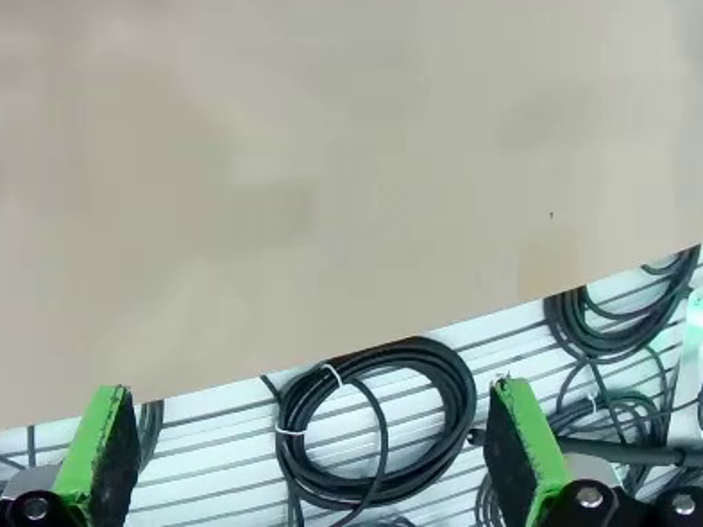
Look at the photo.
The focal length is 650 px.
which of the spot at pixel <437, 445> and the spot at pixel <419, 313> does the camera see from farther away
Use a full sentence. Out of the spot at pixel <437, 445> and the spot at pixel <419, 313>, the one further from the camera is the spot at pixel <437, 445>.
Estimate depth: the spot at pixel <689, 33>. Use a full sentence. The scene depth at the spot at pixel <689, 33> is 33.5 cm.
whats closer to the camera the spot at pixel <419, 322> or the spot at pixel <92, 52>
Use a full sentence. Weighing the spot at pixel <419, 322> against the spot at pixel <92, 52> for camera distance, the nearer is the spot at pixel <92, 52>.
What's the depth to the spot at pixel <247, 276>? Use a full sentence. Relative to the camera, the spot at pixel <247, 276> sits at a depth of 32.5 cm.
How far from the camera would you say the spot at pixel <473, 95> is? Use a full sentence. The spot at pixel <473, 95> lies at roughly 31.6 cm from the camera.
